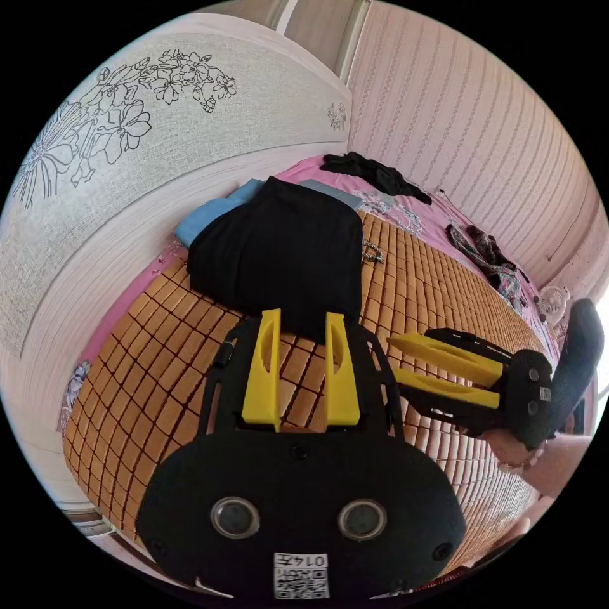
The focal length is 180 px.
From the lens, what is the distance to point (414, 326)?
28.0 centimetres

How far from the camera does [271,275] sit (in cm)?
21.2

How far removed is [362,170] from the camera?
724 millimetres

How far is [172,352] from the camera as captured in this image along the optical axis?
183mm

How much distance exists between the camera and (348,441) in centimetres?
4.7

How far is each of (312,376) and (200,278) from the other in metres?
0.203

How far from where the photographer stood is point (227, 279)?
0.213 metres

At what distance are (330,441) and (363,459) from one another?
0.012 metres

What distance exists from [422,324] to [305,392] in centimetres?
23.9

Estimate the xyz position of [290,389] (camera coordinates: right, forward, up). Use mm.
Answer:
(-21, 193, -93)

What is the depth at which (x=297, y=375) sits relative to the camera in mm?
204

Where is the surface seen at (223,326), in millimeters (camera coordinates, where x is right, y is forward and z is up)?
(-111, 217, -23)

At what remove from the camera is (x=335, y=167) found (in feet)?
2.236

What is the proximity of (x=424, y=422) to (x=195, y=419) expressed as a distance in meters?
0.301

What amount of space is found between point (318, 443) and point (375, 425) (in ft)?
0.080

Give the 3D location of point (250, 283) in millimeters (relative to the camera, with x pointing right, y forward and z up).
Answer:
(-72, 212, 31)

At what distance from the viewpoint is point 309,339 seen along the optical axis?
236 millimetres

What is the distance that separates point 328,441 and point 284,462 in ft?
0.051
